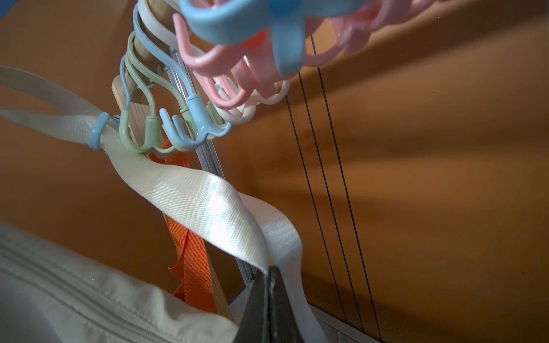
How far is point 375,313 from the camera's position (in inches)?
14.86

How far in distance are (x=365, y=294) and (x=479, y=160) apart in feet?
0.970

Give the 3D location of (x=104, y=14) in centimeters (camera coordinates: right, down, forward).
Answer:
(-39.4, -34.1, 45.9)

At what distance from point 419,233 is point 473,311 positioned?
11.5 cm

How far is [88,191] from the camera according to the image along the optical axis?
423 millimetres

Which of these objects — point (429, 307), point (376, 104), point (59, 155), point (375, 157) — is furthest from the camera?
point (59, 155)

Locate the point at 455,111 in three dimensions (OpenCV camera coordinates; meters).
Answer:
(0.205, -0.057, 0.210)

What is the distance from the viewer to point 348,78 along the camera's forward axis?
10.63 inches

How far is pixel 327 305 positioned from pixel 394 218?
30.7cm

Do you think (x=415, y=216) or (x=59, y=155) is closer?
(x=415, y=216)

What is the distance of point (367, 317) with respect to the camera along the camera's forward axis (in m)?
0.398

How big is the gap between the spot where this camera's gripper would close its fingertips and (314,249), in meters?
0.375

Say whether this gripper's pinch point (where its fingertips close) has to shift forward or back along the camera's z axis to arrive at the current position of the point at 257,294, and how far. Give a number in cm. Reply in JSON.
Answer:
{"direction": "back", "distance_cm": 2.1}

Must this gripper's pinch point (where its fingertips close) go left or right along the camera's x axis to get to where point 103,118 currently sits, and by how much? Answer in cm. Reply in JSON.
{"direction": "left", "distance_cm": 16.6}

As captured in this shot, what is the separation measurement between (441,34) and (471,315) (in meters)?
0.344

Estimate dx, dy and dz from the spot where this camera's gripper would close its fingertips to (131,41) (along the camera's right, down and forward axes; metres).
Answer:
(-0.138, -0.169, 0.098)

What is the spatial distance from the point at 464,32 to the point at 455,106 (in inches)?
2.60

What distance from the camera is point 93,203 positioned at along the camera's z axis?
1.402 ft

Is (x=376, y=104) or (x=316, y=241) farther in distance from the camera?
(x=316, y=241)

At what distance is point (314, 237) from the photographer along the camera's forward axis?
0.420 m

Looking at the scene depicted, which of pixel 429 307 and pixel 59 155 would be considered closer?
pixel 429 307

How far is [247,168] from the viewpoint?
0.504 meters

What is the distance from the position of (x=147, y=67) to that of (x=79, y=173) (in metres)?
0.370

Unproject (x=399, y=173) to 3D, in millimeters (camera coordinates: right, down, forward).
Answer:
(182, 8, 267)

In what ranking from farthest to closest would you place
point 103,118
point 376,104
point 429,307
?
point 429,307
point 376,104
point 103,118

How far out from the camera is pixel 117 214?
45.6cm

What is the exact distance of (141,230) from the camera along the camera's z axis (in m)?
0.488
